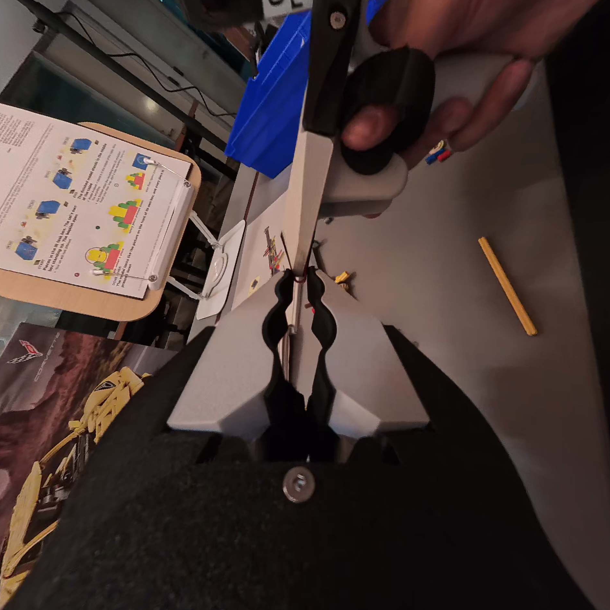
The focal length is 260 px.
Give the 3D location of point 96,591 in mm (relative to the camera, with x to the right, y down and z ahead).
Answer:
(-30, 42, 38)

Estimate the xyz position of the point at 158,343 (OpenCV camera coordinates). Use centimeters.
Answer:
(-129.0, 34.0, 228.1)

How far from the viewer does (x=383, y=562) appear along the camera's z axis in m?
0.041

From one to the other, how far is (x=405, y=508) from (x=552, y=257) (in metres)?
0.171

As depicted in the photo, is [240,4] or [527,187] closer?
[240,4]

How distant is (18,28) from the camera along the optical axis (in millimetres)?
2863

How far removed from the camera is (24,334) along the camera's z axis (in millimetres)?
352

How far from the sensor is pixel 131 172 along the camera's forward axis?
47.0 cm

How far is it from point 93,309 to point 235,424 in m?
0.469

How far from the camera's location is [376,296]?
0.235m

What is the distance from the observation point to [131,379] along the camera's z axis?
16.01 inches

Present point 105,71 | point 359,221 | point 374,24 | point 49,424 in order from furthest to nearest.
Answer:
point 105,71
point 49,424
point 359,221
point 374,24

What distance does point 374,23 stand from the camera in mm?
120

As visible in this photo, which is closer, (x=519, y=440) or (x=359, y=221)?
(x=519, y=440)

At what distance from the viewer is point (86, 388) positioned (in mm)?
368

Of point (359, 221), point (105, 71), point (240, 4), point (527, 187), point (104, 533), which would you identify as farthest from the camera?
point (105, 71)

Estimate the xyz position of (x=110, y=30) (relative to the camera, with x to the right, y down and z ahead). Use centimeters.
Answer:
(-270.0, -379.5, 355.4)

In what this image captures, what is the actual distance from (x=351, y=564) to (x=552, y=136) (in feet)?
0.810

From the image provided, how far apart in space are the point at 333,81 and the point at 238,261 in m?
0.460

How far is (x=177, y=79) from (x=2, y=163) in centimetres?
531.6

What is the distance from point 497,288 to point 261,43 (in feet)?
2.828

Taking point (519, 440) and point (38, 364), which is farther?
point (38, 364)

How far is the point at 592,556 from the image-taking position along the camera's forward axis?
0.354 ft
